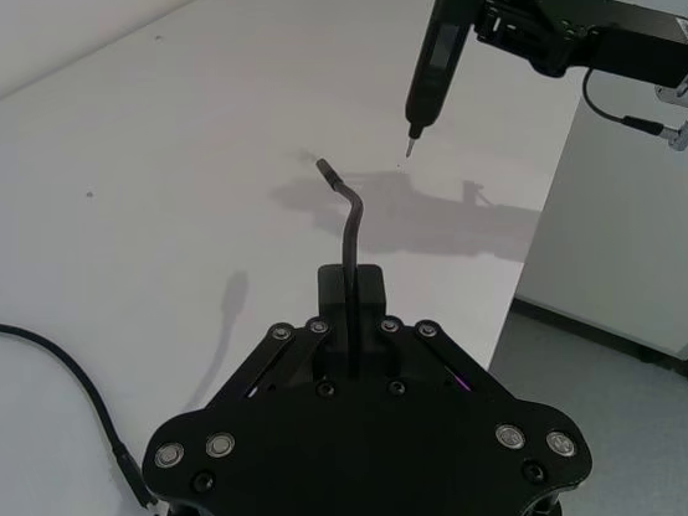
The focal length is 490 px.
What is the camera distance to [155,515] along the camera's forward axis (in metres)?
0.248

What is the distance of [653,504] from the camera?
2.991ft

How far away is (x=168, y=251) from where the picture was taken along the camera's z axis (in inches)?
14.61

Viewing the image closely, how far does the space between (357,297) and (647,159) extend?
35.40 inches

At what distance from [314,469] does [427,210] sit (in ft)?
1.152

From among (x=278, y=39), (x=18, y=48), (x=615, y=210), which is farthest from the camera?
(x=615, y=210)

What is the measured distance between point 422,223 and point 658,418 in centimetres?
94.5

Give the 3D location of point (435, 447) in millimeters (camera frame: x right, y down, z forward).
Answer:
(18, 38, 100)

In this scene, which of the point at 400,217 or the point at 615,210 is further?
the point at 615,210

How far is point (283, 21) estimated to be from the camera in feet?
2.221

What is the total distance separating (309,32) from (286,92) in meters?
0.165

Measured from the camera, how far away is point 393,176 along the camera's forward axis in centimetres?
45.5

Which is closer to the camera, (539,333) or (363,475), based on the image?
(363,475)

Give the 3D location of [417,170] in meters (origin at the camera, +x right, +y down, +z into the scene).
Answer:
(0.070, -0.084, 0.465)

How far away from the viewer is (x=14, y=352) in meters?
0.296

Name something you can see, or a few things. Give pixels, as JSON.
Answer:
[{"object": "cable", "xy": [350, 225]}]

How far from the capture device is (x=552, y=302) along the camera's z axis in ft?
3.718

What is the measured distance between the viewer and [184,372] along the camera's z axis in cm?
30.9
